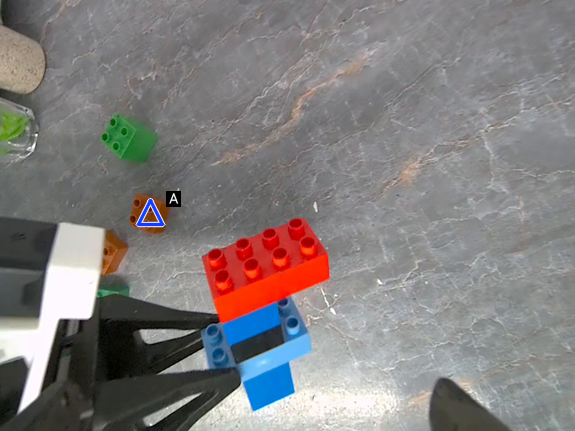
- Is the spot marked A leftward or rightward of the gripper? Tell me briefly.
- From what I can see, left.
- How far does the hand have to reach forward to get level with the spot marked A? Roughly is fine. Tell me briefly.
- About 0.25 m.
